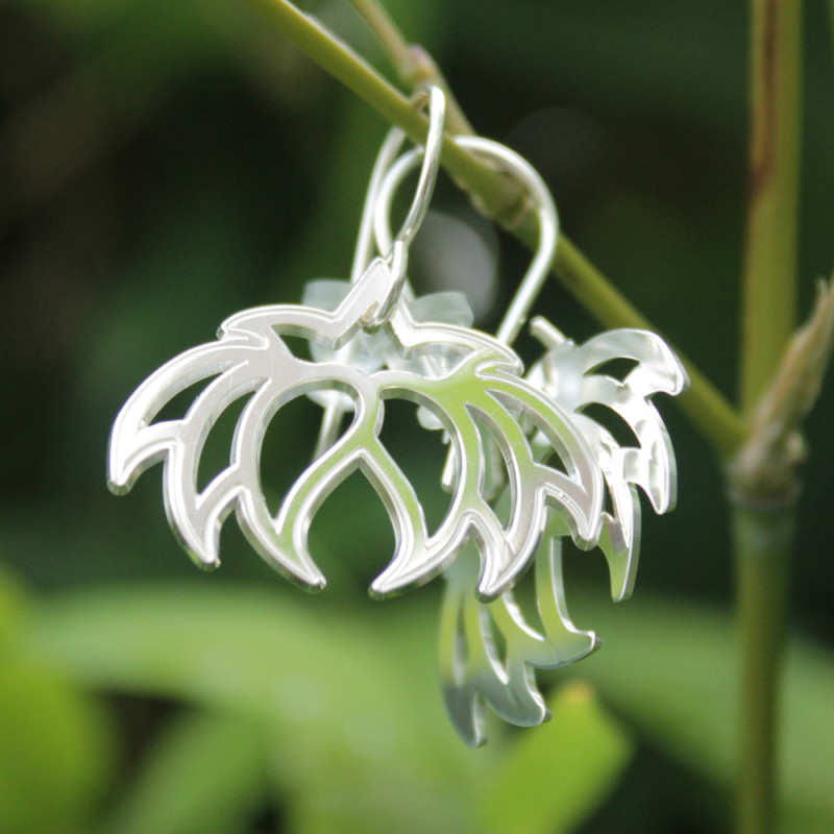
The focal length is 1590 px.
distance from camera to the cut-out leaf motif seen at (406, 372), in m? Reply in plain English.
The cut-out leaf motif seen at (406, 372) sits 0.088 metres from the camera.
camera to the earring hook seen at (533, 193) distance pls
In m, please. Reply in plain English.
The earring hook seen at (533, 193) is at a depth of 0.099 metres.
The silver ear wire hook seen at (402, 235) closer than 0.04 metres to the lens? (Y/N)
N.
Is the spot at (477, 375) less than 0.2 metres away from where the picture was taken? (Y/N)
Y.
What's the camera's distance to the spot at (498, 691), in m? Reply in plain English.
The spot at (498, 691) appears at a camera distance of 0.091 metres.
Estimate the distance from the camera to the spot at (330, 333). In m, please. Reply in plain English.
The distance between the lens and the spot at (330, 333) is 0.088 metres.
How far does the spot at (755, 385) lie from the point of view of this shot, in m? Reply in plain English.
The camera is separated from the spot at (755, 385) by 0.112 metres.
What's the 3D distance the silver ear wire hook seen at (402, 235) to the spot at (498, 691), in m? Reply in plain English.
The vector from the silver ear wire hook seen at (402, 235) to the spot at (498, 691) has a length of 0.027 metres.
